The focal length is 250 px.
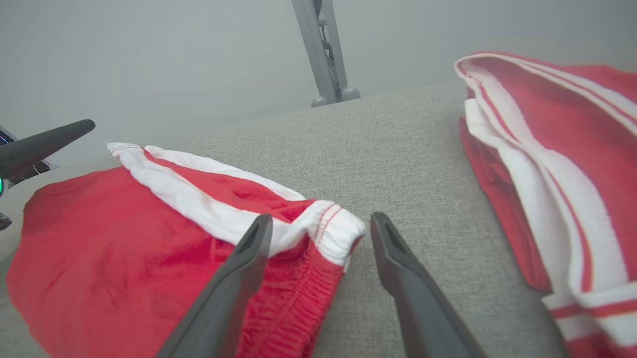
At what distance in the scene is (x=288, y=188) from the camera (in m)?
0.180

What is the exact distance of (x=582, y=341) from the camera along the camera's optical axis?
75 mm

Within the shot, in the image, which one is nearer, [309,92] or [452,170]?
[452,170]

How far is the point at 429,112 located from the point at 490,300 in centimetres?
15.8

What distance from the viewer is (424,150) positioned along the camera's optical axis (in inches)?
6.77

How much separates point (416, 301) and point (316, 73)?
540 millimetres

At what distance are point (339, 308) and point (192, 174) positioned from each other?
0.157 m

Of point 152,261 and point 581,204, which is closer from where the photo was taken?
point 581,204

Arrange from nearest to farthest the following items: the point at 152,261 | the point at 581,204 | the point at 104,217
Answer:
the point at 581,204 < the point at 152,261 < the point at 104,217

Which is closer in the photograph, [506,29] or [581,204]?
[581,204]

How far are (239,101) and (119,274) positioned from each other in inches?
20.21

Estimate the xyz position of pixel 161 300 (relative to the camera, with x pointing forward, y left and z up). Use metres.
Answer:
(0.133, 0.087, -0.056)

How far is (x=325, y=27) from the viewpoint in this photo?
1.501 ft

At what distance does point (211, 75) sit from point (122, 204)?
1.425 feet

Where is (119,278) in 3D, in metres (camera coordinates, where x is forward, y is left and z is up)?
(0.149, 0.124, -0.050)

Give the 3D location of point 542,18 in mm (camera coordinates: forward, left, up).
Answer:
(398, -392, 316)

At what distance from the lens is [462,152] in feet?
0.527

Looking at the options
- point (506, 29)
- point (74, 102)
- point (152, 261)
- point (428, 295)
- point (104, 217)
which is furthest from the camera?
point (74, 102)

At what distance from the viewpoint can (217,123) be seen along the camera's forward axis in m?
0.628

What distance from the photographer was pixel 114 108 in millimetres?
620

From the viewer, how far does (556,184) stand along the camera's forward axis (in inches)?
3.82

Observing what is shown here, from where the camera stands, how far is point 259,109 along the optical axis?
588mm

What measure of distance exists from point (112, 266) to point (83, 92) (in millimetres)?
705
